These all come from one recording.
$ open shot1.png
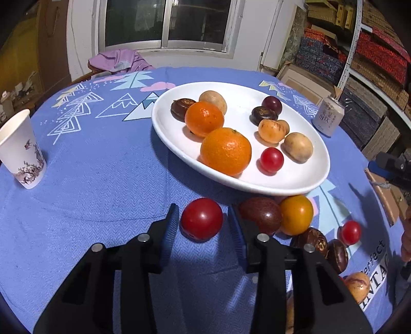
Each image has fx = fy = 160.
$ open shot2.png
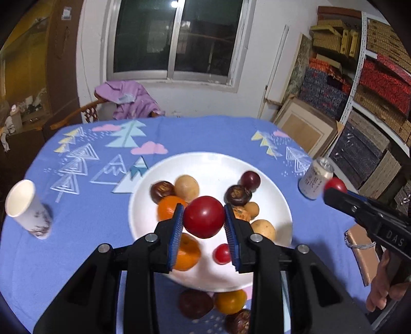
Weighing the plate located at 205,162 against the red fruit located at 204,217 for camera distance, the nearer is the red fruit.
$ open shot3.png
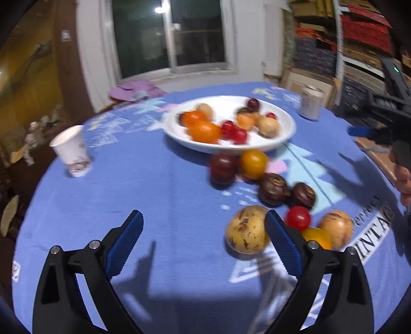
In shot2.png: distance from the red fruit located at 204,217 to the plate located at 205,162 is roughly 8.6 inches
